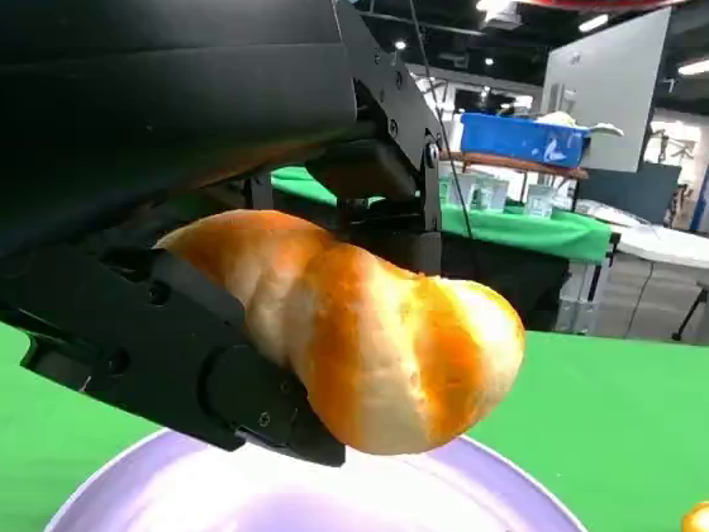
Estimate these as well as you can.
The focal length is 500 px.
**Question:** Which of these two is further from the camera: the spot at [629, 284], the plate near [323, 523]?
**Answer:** The spot at [629, 284].

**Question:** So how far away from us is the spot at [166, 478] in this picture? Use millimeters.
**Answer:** 217 millimeters.

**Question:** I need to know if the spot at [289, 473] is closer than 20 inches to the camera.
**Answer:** Yep.

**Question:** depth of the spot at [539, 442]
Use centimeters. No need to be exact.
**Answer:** 30 centimeters.

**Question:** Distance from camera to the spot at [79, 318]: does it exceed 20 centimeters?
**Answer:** Nope.

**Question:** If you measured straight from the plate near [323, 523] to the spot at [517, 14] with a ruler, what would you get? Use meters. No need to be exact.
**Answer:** 6.17 meters.

